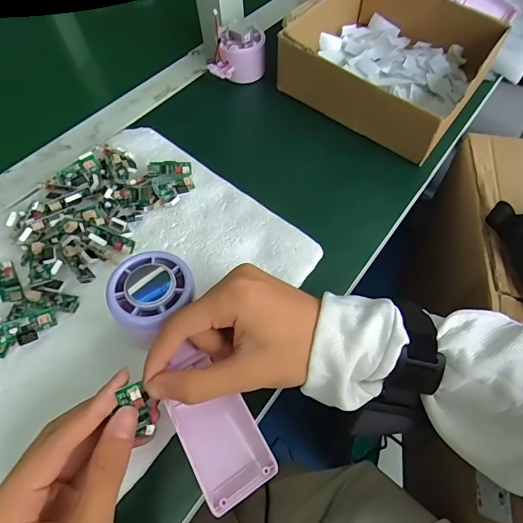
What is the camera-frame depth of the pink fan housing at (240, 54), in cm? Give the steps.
Opposite edges: (239, 23), (239, 84)
Physical size parallel to the image plane ≈ 7.3 cm
Size in the image = 84 - 23 = 61 px
Focal length ≈ 410 px
Depth = focal length · physical size / size in the image = 410 · 7.3 / 61 = 49.1 cm
